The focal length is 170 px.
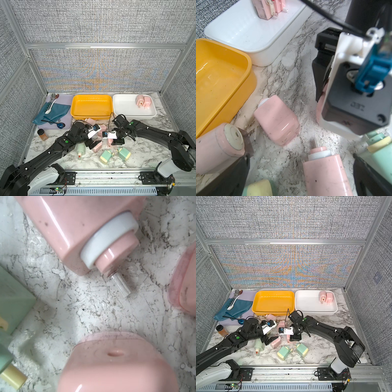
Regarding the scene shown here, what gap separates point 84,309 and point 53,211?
0.295 feet

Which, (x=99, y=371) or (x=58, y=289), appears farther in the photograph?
(x=58, y=289)

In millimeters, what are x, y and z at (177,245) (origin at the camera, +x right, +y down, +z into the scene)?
(76, -43, 156)

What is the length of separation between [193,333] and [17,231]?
0.184m

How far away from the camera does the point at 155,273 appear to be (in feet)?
0.509

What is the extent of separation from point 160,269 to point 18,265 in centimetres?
12.9

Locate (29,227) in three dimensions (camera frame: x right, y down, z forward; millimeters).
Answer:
(-59, -54, 161)

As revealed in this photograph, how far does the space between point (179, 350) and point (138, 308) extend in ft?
0.182

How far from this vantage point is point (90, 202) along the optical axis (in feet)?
0.261

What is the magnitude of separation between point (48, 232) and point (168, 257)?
0.116 meters

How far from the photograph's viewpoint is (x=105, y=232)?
8.3 centimetres

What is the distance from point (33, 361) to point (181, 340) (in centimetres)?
14.0

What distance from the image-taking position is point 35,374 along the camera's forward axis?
0.156 m

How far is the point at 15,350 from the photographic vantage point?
0.158m

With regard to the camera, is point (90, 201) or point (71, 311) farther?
point (71, 311)

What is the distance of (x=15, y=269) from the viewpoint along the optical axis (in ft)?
0.525

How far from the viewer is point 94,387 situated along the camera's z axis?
0.209 ft

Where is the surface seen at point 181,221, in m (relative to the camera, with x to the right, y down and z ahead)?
(0.080, -0.063, 0.156)

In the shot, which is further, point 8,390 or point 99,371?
point 8,390

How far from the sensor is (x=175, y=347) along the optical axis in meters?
0.151

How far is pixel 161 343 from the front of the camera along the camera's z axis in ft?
0.499
